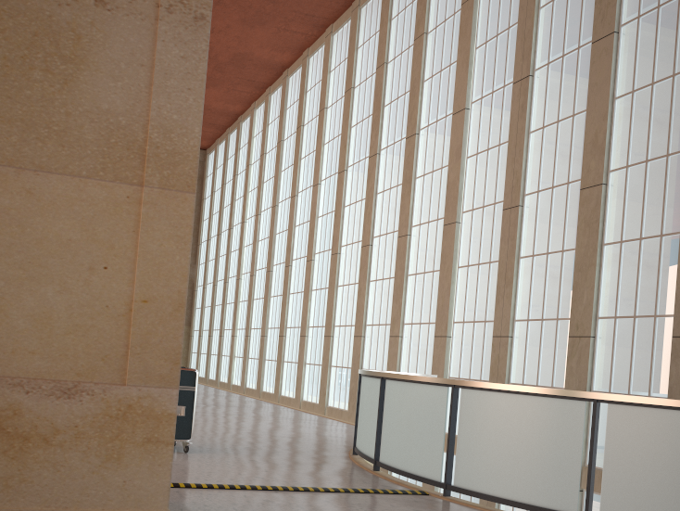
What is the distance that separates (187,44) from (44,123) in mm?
1719

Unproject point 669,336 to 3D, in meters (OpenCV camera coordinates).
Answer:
(6.66, 1.64, 16.81)

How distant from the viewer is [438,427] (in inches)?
487

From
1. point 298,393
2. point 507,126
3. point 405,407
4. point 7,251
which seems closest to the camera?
point 7,251

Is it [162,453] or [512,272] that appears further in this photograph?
[512,272]

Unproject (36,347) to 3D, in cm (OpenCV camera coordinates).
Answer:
(-303, 91, 802)

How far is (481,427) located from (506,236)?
38.6 feet

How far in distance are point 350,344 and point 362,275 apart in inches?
112

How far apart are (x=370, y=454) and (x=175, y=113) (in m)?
8.14

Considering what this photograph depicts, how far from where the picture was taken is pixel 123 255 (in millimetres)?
8420

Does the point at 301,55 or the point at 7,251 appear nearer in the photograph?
the point at 7,251

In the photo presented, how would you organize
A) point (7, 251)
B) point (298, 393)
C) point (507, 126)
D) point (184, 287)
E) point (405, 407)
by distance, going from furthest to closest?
point (298, 393), point (507, 126), point (405, 407), point (184, 287), point (7, 251)

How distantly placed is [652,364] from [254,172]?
35614mm

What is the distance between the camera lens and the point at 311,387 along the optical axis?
36.0 metres

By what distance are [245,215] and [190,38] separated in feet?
137

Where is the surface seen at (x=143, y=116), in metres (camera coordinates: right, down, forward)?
(-2.05, -1.43, 8.64)

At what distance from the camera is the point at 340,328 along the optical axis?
33.6 meters

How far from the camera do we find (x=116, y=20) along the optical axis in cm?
863

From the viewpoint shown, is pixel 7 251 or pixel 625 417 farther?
pixel 625 417

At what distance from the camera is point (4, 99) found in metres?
8.15

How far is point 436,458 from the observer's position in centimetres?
1229

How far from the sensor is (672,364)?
16.4 metres

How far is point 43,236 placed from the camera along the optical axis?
815 centimetres
